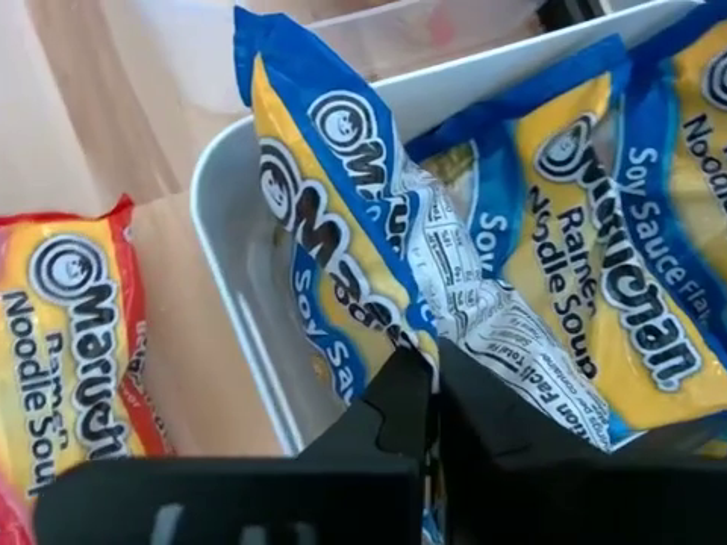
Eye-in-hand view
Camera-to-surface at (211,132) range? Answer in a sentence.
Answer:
It's about 213 mm away.
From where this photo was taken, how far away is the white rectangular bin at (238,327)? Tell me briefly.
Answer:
125 mm from the camera.
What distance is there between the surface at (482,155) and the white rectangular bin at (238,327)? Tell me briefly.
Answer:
About 101 mm.
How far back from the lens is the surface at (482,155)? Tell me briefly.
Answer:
Somewhere near 169 mm.
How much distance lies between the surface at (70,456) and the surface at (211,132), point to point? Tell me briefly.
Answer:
Roughly 135 mm.
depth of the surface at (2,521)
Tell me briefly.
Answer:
152 mm.
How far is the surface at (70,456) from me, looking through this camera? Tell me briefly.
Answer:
Around 158 mm.
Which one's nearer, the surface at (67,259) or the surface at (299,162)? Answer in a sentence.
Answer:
The surface at (299,162) is in front.
